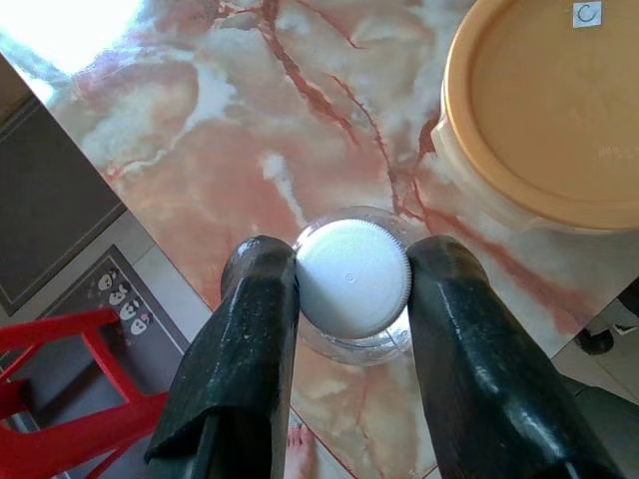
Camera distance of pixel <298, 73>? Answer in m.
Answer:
I'd estimate 0.257 m.
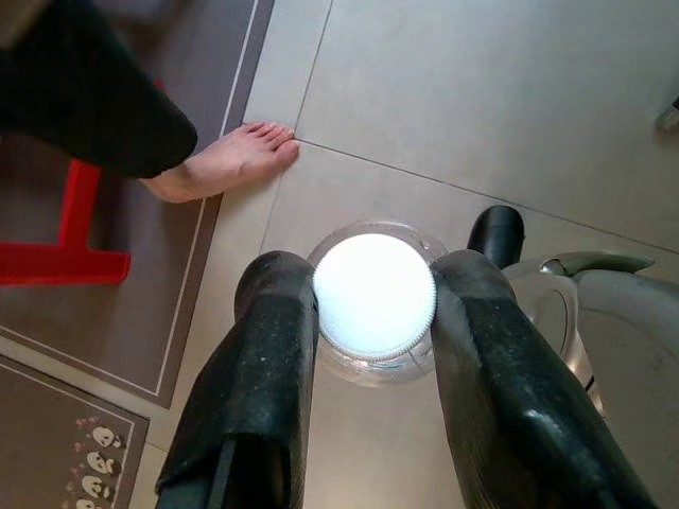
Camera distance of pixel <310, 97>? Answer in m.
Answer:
I'd estimate 0.660 m.
